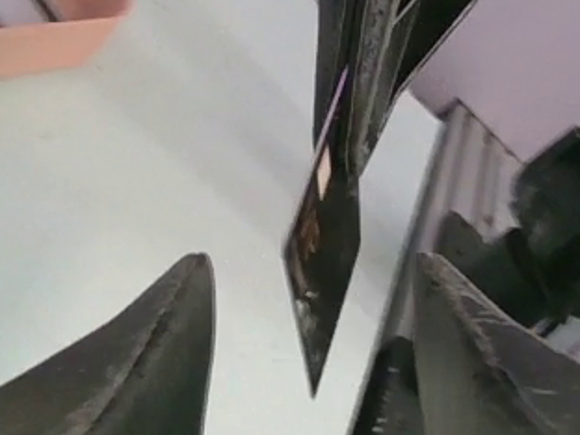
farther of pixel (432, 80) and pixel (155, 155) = pixel (432, 80)
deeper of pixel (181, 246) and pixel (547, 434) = pixel (181, 246)
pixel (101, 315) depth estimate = 0.35 m
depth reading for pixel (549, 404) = 0.08 m
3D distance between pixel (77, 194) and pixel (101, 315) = 0.06 m
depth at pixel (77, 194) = 0.38 m
